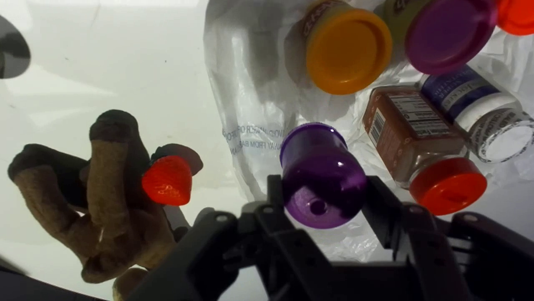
Which one is closer up, the orange-lidded cup at column 349, row 52 or the plain purple cup at column 319, row 161?
The plain purple cup is closer.
To pick up the plain purple cup at column 319, row 161, how wide is it across?
Something like 1.6 inches.
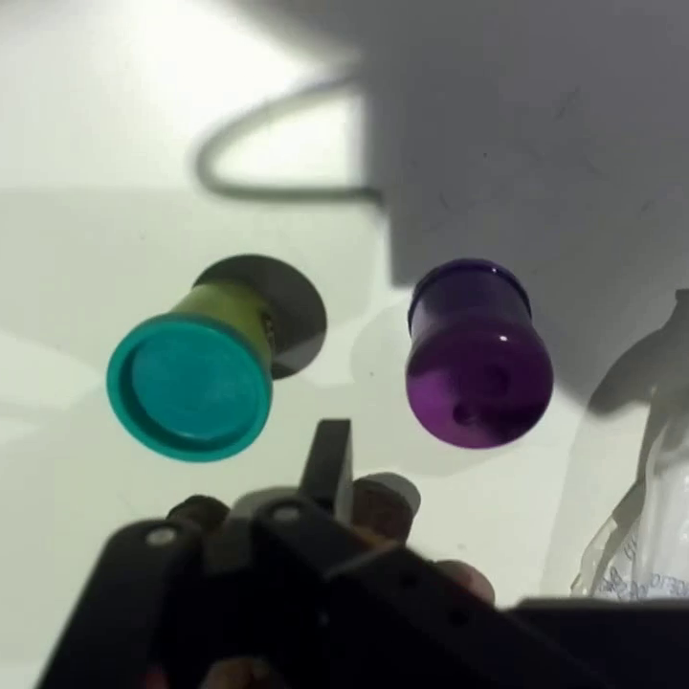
To pick up the purple cup at column 477, row 374, how wide is it across?
Something like 1.7 inches.
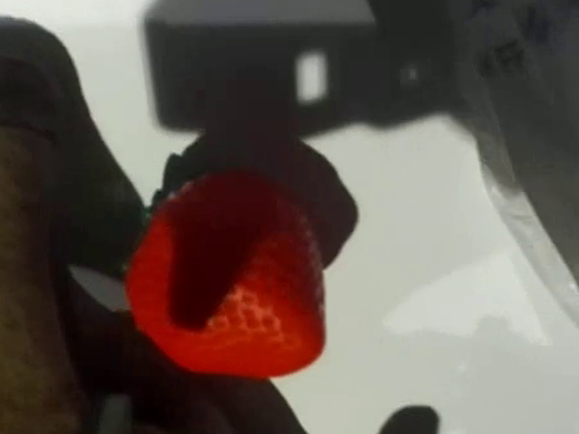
To pick up the small plastic-looking red strawberry at column 246, row 283, how wide is it across?
Something like 1.6 inches.
